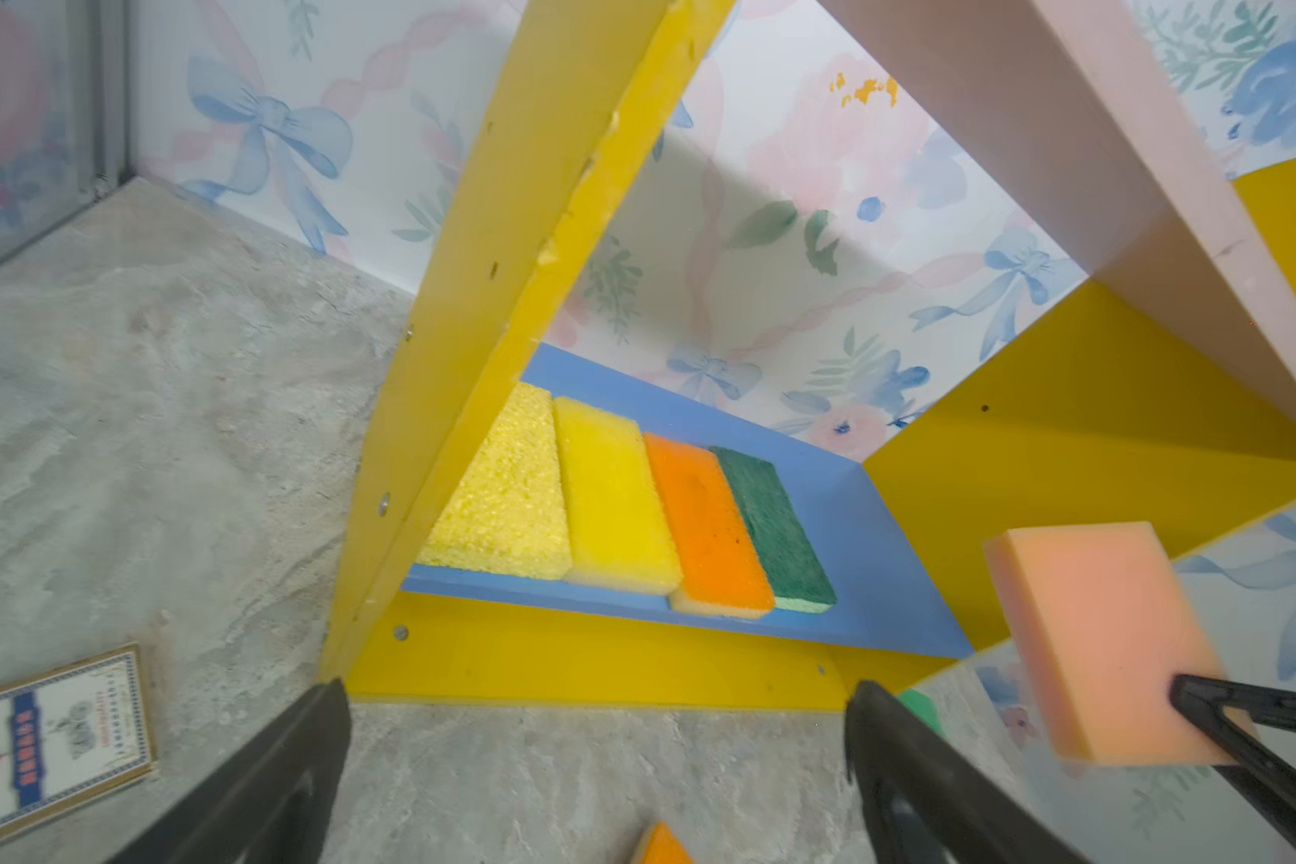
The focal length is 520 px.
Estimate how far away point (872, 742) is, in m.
0.08
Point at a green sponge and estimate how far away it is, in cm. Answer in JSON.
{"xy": [785, 550], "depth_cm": 35.9}
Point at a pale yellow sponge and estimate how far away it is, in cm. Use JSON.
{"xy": [626, 557], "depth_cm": 27.7}
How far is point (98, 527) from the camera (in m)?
0.30
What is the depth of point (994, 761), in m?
0.61
